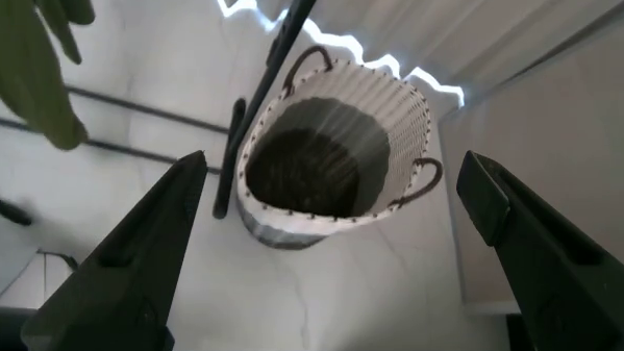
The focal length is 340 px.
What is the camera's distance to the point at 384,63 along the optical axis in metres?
1.464

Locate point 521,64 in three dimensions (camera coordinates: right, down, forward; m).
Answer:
(0.862, -0.459, 1.379)

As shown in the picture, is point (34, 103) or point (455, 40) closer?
point (34, 103)

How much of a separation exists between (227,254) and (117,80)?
2.011 ft

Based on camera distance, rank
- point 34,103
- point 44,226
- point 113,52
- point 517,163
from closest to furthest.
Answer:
point 34,103 → point 44,226 → point 113,52 → point 517,163

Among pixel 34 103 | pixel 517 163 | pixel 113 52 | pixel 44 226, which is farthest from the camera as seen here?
pixel 517 163

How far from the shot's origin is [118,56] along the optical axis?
1015 millimetres

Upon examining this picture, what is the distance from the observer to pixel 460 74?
149.8 cm

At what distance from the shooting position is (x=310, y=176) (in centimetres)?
111.9

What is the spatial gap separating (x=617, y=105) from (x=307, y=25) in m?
1.051

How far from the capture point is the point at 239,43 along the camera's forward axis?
1.216m

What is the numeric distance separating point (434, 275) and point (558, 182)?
1.625 feet

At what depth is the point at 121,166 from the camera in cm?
91.1

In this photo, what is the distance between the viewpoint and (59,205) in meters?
0.823

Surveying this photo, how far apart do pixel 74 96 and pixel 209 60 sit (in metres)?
0.420

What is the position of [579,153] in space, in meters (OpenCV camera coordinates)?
(0.805, -0.066, 1.010)

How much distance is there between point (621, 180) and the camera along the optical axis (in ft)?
2.983

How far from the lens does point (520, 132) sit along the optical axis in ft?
3.917

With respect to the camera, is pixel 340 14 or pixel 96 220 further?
pixel 340 14

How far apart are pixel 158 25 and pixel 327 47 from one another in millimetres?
636

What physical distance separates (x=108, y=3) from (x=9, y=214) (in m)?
0.720

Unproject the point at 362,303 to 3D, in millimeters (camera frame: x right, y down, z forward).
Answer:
(156, 401, 1061)
